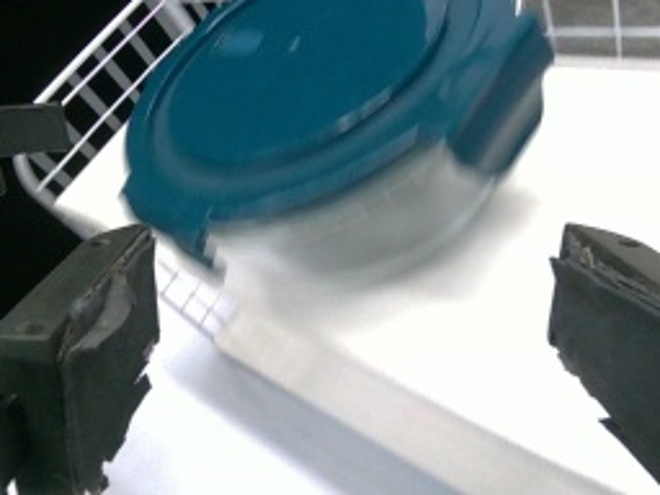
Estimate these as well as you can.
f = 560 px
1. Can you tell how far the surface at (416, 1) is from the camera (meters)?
The camera is separated from the surface at (416, 1) by 0.186 m.
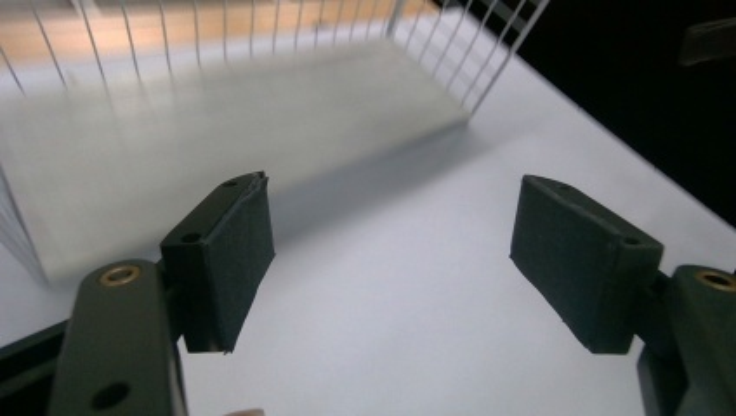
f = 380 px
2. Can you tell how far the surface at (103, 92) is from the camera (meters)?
The camera is separated from the surface at (103, 92) by 0.271 m.
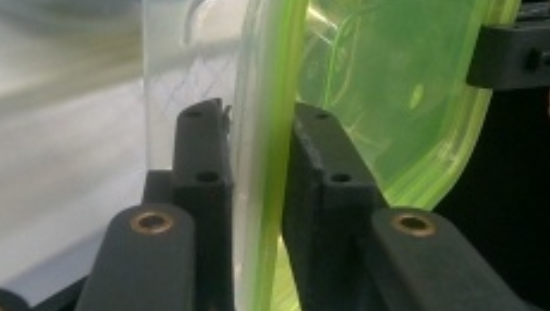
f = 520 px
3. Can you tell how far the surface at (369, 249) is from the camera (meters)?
The camera is separated from the surface at (369, 249) by 0.078 m.
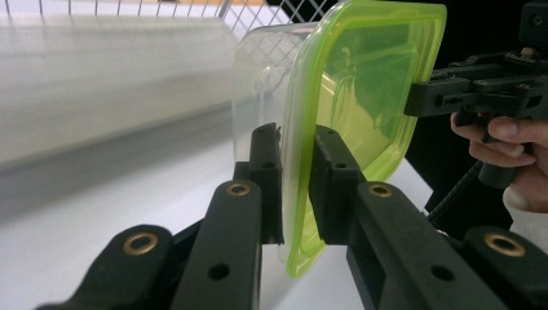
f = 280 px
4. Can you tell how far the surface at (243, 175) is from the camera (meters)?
The camera is separated from the surface at (243, 175) by 0.089 m.
